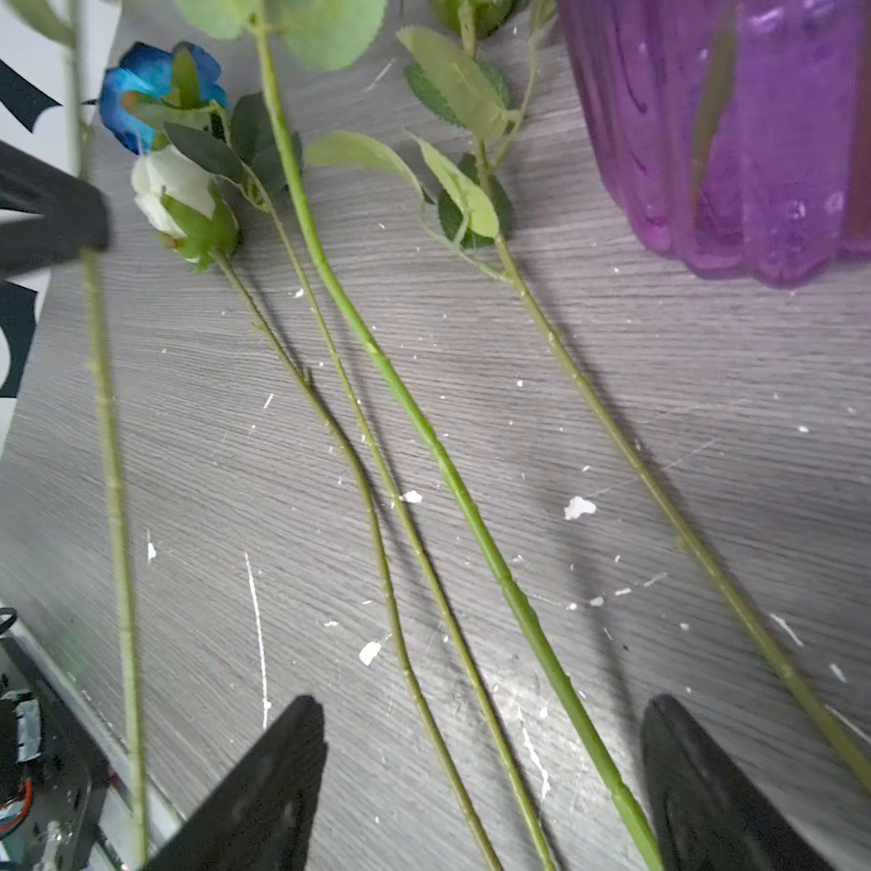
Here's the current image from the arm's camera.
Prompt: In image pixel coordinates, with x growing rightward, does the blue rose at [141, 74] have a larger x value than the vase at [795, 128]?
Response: no

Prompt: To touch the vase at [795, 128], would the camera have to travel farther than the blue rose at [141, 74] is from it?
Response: no

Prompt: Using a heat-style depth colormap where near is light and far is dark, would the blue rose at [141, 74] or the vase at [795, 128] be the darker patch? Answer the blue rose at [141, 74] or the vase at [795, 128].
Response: the blue rose

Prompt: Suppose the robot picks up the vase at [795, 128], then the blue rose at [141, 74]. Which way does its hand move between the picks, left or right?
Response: left

